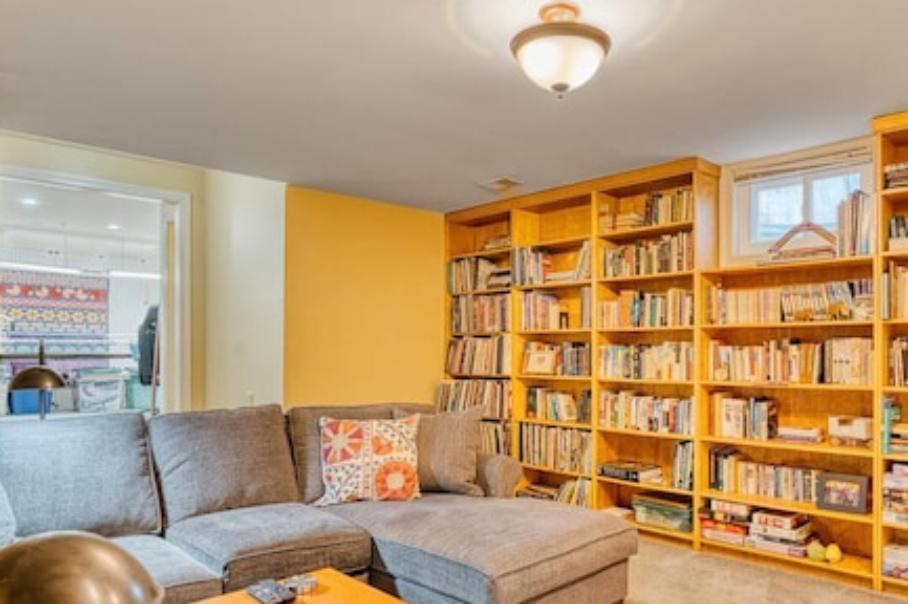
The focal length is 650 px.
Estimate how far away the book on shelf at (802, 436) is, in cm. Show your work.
Edges: (775, 433), (823, 436)
Actual span ≈ 25.7 cm
Span in the image = √((823 − 775)² + (436 − 433)²) = 48 px
Distance = focal length × actual span / span in the image = 650 × 25.7 / 48 = 348.0 cm
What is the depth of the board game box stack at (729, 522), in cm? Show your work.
Edges: (699, 517), (749, 526)
Actual span ≈ 28.9 cm
Span in the image = √((749 − 699)² + (526 − 517)²) = 51 px
Distance = focal length × actual span / span in the image = 650 × 28.9 / 51 = 368.3 cm
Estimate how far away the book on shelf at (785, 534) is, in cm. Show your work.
Edges: (750, 533), (813, 532)
Actual span ≈ 33.5 cm
Span in the image = √((813 − 750)² + (533 − 532)²) = 63 px
Distance = focal length × actual span / span in the image = 650 × 33.5 / 63 = 345.6 cm
